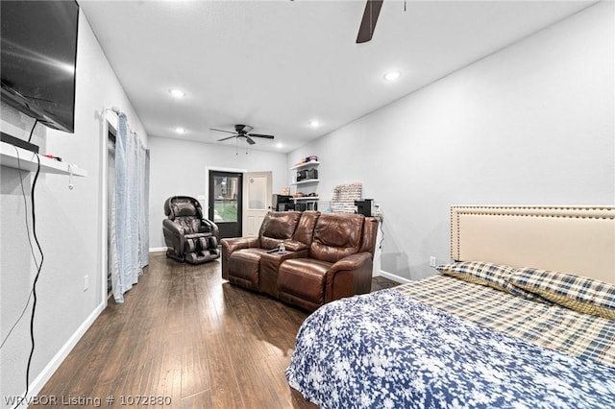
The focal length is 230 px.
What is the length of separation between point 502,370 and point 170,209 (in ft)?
17.2

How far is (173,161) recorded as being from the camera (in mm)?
5562

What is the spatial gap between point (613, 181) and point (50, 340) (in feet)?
13.5

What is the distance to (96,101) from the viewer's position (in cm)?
221

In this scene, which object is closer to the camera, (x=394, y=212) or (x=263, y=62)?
(x=263, y=62)

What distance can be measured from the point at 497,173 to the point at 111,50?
13.9 feet

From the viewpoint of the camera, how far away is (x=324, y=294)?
2229 mm

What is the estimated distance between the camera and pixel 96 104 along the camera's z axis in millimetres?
2215

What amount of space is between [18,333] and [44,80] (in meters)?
1.32

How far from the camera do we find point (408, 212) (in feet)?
10.8

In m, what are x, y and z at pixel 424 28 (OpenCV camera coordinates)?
(1.06, -1.60, 2.07)

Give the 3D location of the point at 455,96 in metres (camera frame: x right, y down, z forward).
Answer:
(1.79, -1.31, 2.76)

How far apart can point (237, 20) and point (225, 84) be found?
116 cm

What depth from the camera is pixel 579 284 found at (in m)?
1.47

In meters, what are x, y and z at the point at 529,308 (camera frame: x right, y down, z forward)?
(1.41, 0.66, 1.44)

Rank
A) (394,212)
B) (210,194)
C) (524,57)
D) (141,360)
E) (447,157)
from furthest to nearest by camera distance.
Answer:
(210,194)
(394,212)
(447,157)
(524,57)
(141,360)

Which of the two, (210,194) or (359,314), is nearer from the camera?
(359,314)

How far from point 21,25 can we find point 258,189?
545 cm

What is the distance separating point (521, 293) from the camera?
5.37 ft

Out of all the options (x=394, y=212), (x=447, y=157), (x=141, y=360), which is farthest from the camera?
(x=394, y=212)

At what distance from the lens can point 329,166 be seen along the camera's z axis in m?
5.05

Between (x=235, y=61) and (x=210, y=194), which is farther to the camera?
(x=210, y=194)

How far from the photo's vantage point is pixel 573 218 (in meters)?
1.71
